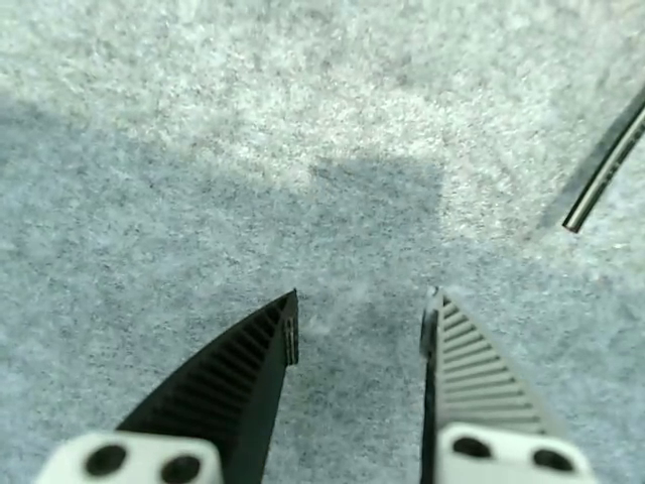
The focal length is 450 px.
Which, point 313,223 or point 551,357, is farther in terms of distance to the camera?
point 551,357

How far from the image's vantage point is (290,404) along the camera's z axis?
0.576 ft

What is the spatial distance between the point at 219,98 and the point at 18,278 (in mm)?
94

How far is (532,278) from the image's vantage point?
0.475ft

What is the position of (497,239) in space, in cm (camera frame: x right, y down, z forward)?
(5.3, -0.1, 13.8)

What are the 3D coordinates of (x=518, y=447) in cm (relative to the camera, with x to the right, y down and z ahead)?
(3.1, 3.2, 7.2)

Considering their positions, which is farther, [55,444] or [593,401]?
[55,444]

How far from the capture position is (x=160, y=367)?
0.553 feet

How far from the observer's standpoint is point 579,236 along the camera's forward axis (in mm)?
137

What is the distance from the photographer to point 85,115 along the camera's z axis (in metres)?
0.12

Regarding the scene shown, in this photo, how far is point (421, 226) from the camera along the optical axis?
5.39 inches

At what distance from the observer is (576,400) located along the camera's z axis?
0.557 ft

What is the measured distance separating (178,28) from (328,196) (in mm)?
58

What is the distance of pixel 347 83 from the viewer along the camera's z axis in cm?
11.9

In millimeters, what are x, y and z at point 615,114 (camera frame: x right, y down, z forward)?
(76, -34, 120)

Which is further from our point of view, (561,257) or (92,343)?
(92,343)

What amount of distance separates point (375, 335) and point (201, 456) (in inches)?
3.71

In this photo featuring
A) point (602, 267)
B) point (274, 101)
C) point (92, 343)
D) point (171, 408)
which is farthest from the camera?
point (92, 343)

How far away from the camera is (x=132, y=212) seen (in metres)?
0.14

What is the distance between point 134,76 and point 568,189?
0.403 feet

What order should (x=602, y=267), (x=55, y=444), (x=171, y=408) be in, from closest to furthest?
(x=171, y=408)
(x=602, y=267)
(x=55, y=444)

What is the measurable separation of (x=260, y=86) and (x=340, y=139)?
1.00 inches

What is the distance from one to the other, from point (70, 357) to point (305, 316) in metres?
0.09
